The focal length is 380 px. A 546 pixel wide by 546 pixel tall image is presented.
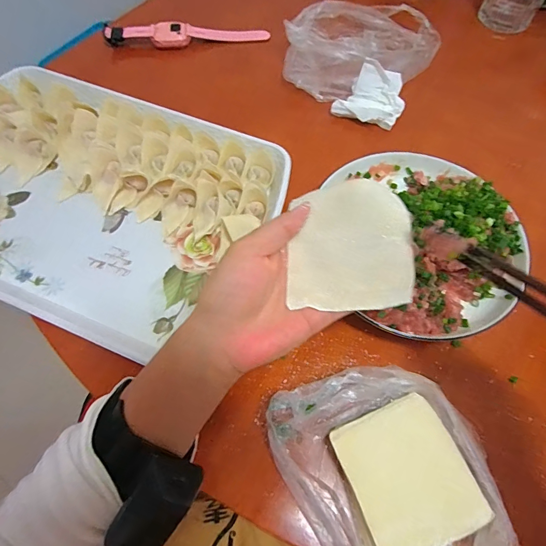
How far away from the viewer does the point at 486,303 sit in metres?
0.334

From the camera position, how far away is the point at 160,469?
0.730 feet

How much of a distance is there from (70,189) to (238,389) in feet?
0.875

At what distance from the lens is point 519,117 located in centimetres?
48.8

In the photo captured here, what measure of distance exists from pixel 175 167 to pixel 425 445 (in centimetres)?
33.6

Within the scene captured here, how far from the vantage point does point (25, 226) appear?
0.377m

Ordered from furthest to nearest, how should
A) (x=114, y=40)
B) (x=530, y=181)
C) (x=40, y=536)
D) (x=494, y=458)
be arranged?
(x=114, y=40) → (x=530, y=181) → (x=494, y=458) → (x=40, y=536)

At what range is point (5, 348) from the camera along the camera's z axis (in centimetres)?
141.2

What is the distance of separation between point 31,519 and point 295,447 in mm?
180

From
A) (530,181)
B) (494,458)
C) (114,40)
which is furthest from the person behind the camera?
(114,40)

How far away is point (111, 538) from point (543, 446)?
32.0 cm

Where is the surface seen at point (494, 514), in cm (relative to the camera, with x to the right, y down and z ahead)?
(15.1, 16.5, 25.8)

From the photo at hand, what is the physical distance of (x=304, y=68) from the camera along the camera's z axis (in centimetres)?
46.3

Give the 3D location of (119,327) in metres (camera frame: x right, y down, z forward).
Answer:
(-0.135, 0.048, 0.332)

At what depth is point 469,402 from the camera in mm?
315

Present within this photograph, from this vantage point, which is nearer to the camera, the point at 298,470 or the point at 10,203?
the point at 298,470

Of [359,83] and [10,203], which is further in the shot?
[359,83]

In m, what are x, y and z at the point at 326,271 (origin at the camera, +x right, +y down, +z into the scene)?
(0.036, -0.001, 0.255)

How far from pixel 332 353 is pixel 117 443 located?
0.587ft

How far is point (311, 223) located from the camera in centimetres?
26.4

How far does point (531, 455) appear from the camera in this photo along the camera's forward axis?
0.294 metres

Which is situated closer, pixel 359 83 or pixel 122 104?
pixel 122 104

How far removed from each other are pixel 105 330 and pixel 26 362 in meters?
1.426
